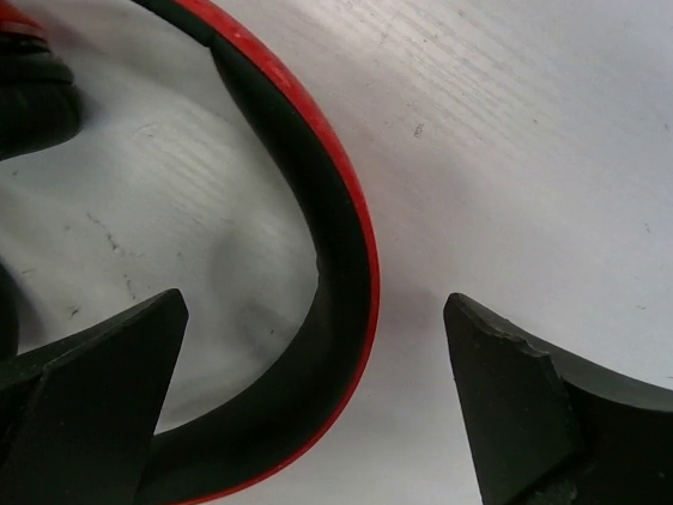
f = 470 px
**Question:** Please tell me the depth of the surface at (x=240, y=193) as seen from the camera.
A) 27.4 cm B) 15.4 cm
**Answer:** B)

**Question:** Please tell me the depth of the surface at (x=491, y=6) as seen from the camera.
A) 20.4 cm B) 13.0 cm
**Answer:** B)

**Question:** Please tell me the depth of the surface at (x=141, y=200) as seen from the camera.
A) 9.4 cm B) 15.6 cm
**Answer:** B)

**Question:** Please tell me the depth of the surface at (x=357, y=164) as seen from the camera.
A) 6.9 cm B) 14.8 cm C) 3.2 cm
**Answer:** B)

